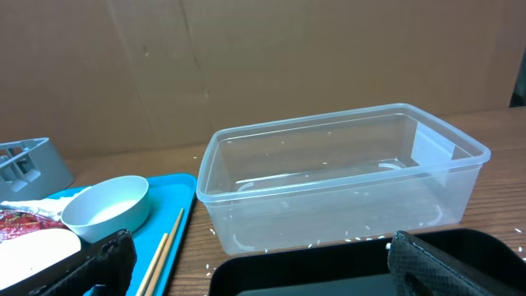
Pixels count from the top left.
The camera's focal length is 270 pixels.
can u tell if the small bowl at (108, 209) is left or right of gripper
left
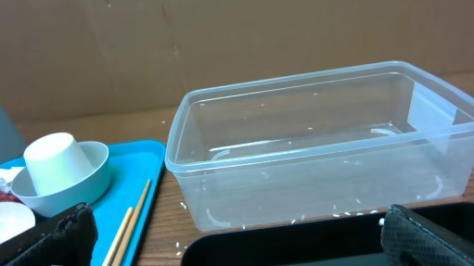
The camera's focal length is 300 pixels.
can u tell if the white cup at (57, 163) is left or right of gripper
left
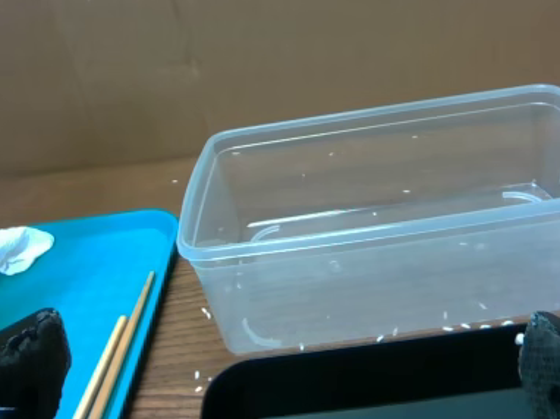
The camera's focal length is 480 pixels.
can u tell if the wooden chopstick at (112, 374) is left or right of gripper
left
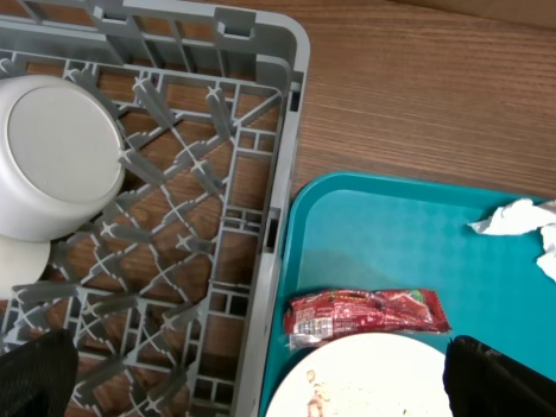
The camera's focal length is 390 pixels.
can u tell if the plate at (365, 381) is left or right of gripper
right
